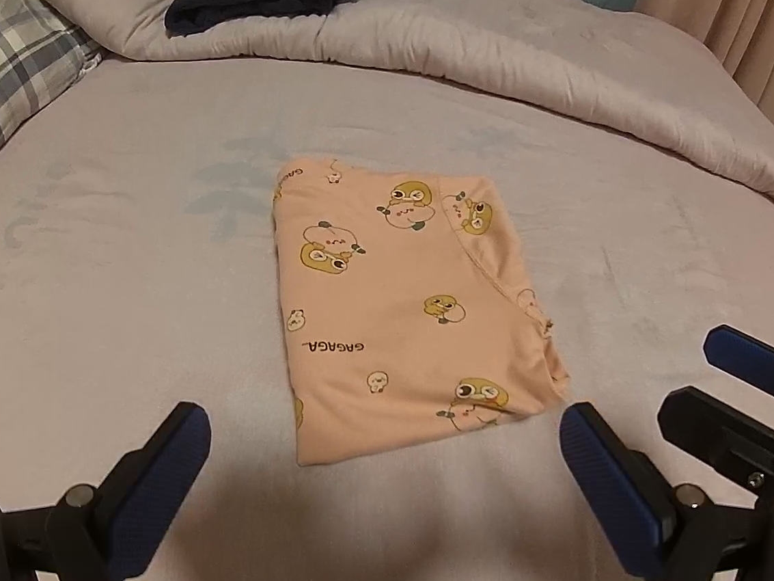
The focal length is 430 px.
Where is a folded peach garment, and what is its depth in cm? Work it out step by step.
Position in the image: (410, 305)
Opposite edges: (280, 315), (530, 287)
Span in pixels = √((530 − 280)² + (315 − 287)²) = 252 px
True span ≈ 12.9 cm
Depth = focal length × true span / span in pixels = 430 × 12.9 / 252 = 22.0 cm
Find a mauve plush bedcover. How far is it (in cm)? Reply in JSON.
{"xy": [68, 278], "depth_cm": 21.0}
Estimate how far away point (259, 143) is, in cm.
30.8
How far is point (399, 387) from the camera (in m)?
0.188
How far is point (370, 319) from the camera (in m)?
0.197
